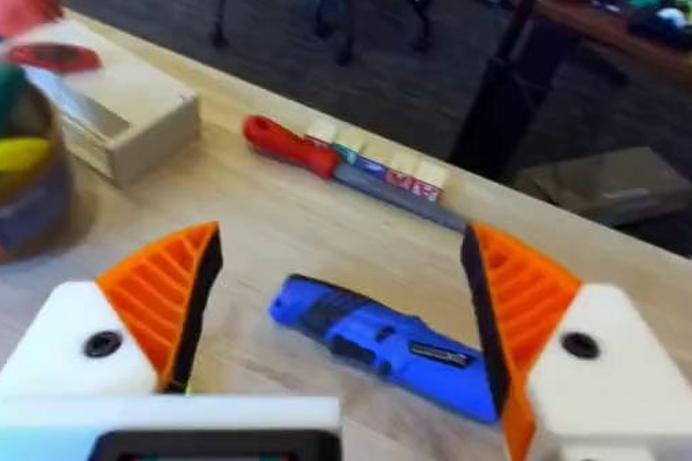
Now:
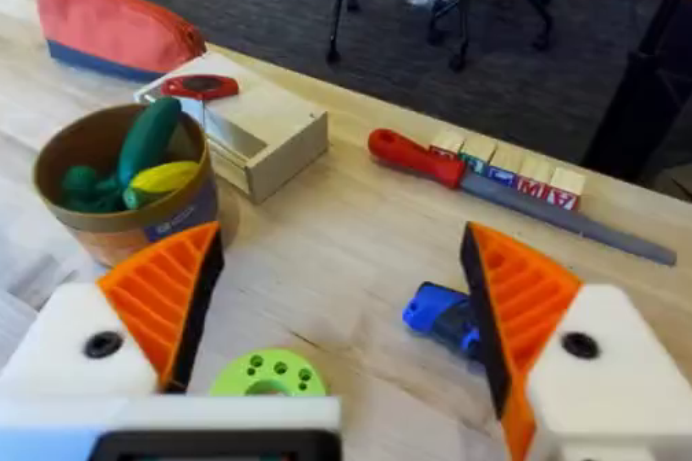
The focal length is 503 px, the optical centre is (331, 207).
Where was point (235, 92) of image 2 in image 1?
[96, 66]
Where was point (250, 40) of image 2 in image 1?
[128, 14]
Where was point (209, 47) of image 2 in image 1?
[66, 13]
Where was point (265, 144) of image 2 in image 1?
[130, 125]
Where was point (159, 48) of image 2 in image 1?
[4, 9]
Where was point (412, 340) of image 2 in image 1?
[280, 331]
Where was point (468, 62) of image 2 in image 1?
[354, 57]
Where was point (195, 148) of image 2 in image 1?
[44, 124]
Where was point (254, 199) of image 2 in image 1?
[117, 184]
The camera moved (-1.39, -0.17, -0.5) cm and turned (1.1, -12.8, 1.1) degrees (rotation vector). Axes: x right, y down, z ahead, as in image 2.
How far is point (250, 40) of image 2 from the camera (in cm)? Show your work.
Same point in image 1: (128, 14)
Lens distortion: small
Without the rotation = (128, 14) rotated by (-1.1, 12.8, -1.1) degrees = (247, 39)
Parallax in x = 247 - 250 = -3 px, too small to triangulate
Depth by eye ≈ 235.4 cm
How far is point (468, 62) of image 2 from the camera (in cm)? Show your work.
Same point in image 1: (354, 57)
Lens distortion: small
Without the rotation = (354, 57) rotated by (-1.1, 12.8, -1.1) degrees = (466, 61)
Parallax in x = 466 - 468 = -2 px, too small to triangulate
Depth by eye ≈ 219.2 cm
